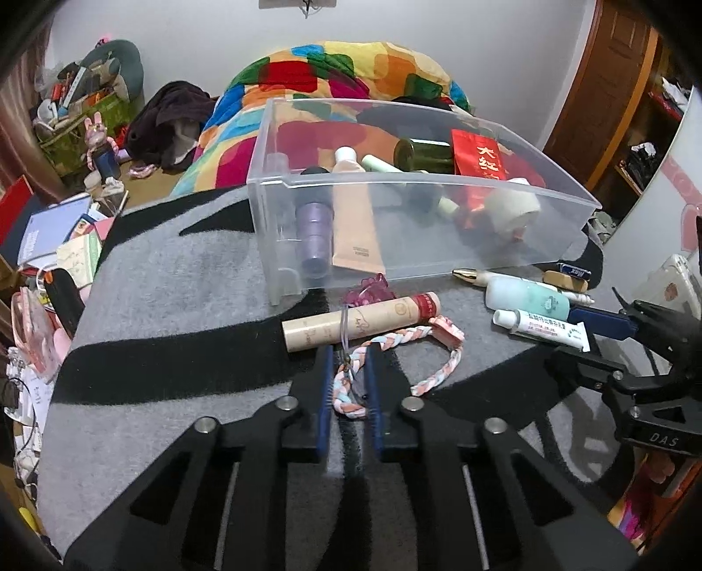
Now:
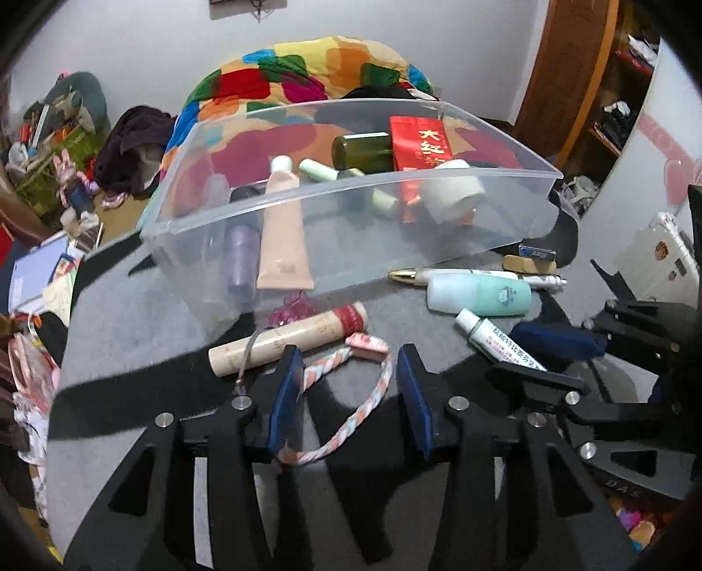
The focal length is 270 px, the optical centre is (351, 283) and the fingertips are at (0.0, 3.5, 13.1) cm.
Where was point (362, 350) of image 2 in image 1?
[444, 333]
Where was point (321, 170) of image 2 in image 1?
[385, 167]
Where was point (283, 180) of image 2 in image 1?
[350, 169]
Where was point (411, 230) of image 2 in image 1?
[469, 236]
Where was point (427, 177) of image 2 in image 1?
[495, 186]
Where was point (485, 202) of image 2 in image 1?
[534, 221]
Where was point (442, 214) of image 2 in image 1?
[504, 224]
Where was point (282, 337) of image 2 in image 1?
[364, 316]
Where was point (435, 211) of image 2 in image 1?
[498, 221]
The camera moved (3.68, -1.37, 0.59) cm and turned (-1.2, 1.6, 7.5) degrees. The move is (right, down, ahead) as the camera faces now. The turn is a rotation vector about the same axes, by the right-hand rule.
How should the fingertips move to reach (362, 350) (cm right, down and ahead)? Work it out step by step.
Same point in image 1: (444, 333)
Lens distortion: small
Without the rotation = (444, 333) rotated by (1.2, -1.6, -7.5) degrees = (441, 315)
Disparity in x = 441 - 362 = 79 px
Pixels from centre = 441 - 351 = 90 px
Depth = (focal length * move right - pixels from centre * move ahead) / disparity = (270 * 3.68 - 90 * 0.59) / 79 = (993.6 - 53.1) / 79 = 940.5 / 79 = 11.9 cm
Right of the camera = (x - centre x) * depth / focal length = (362 - 351) * 11.9 / 270 = 0.5 cm
Down from the camera = (y - centre y) * depth / focal length = (350 - 283) * 11.9 / 270 = 3.0 cm
From the fingertips = (right, down, depth) - fingertips = (0.5, 3.0, 11.9) - (0.0, 3.5, 13.1) = (0.5, -0.5, -1.2) cm
Is that point where the fingertips would close? yes
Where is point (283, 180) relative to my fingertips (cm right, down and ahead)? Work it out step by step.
Same point in image 1: (350, 169)
Lens distortion: too large to triangulate
Depth ~ 21.0 cm
Right of the camera ~ -5.7 cm
Down from the camera ~ -8.7 cm
From the fingertips = (right, down, depth) - fingertips = (-5.7, -8.7, 21.0) - (0.0, 3.5, 13.1) = (-5.7, -12.2, 7.9) cm
Is that point where the fingertips would close? no
